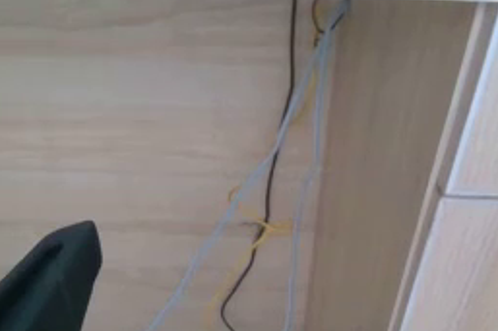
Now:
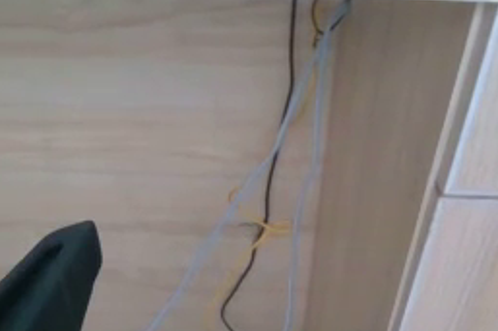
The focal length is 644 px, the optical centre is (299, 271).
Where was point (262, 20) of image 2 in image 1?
[262, 19]
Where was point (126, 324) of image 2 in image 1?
[127, 323]
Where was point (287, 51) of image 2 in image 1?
[288, 50]
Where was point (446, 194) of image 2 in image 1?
[447, 194]
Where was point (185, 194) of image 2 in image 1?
[185, 193]
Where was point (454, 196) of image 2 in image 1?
[455, 196]
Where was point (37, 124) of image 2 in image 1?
[37, 124]
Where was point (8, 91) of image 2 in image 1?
[8, 91]
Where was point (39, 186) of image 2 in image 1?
[39, 186]
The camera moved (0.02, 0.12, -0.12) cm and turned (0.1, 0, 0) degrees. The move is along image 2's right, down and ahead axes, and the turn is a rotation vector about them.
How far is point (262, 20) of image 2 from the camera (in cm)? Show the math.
Same point in image 1: (262, 19)
Lens distortion: small
Without the rotation = (262, 19) rotated by (-0.1, 0, 0) degrees = (262, 20)
Parallax in x = 262 - 262 = 0 px, too small to triangulate
Depth by eye ≈ 78.4 cm
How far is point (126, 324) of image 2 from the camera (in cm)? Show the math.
Same point in image 1: (127, 323)
Lens distortion: small
Without the rotation = (127, 323) rotated by (-0.1, 0, 0) degrees = (127, 324)
Parallax in x = 127 - 126 = 1 px, too small to triangulate
Depth by eye ≈ 118.4 cm
